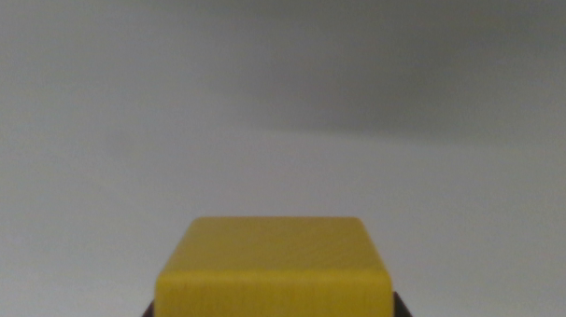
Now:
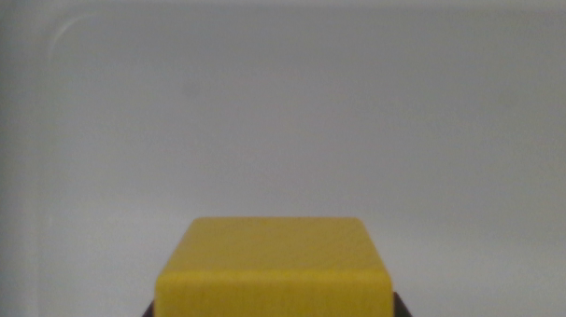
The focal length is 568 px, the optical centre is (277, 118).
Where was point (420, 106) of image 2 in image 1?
[533, 177]
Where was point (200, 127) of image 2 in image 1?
[135, 210]
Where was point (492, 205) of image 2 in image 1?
out of view
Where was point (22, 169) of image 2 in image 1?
out of view
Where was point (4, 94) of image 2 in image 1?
out of view
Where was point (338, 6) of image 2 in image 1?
out of view
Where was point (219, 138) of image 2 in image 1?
[170, 230]
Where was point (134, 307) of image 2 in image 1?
out of view
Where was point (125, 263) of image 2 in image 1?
out of view
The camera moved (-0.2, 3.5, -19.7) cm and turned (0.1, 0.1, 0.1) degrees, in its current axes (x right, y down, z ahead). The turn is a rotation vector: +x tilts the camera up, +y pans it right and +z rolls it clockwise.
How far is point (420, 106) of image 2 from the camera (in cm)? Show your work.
Same point in image 1: (533, 177)
Lens distortion: small
Corrected for the turn = (533, 177) rotated by (-0.1, -0.1, -0.1) degrees = (532, 178)
Parallax in x = 532 - 420 = 112 px
Pixels from centre = 532 - 277 = 255 px
Depth = (focal length · move right - pixels from centre · move ahead) / parallax = (568 · (-0.2) - 255 · (-19.7)) / 112 = (-113.6 - (-5023.5)) / 112 = 4909.9 / 112 = 43.8 cm
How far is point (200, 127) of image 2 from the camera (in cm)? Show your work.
Same point in image 1: (135, 210)
Lens distortion: small
Corrected for the turn = (135, 210) rotated by (-0.1, -0.1, -0.1) degrees = (134, 211)
Parallax in y = 211 - 127 = 84 px
Pixels from centre = 211 - 118 = 93 px
Depth = (focal length · move down - pixels from centre · move ahead) / parallax = (568 · 3.5 - 93 · (-19.7)) / 84 = (1988 - (-1832.1)) / 84 = 3820.1 / 84 = 45.5 cm
